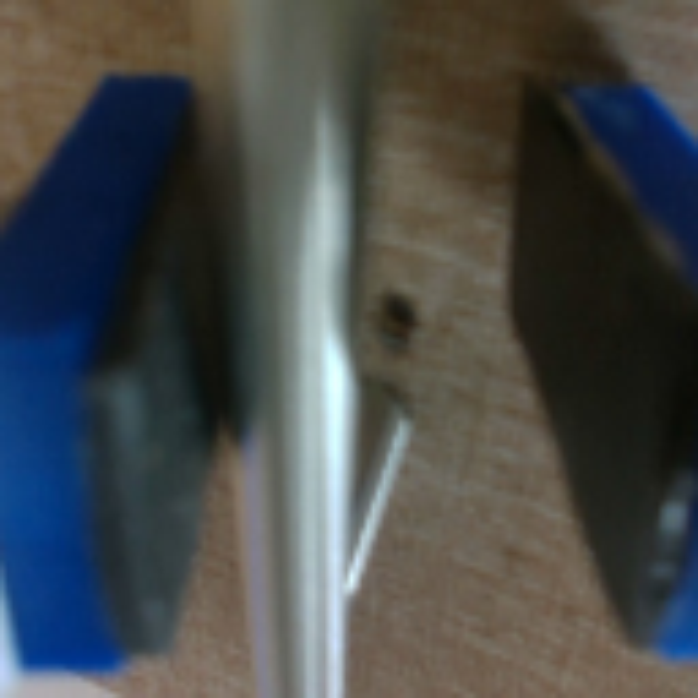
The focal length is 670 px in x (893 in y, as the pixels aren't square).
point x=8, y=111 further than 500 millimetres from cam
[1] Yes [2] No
[2]
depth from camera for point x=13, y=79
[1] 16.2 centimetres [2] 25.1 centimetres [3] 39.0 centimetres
[2]
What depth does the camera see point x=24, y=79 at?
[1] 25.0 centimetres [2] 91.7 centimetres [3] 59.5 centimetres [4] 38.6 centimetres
[1]
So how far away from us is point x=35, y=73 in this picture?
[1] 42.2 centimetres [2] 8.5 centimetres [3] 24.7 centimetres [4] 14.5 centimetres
[3]
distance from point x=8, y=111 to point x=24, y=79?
1.3 centimetres.
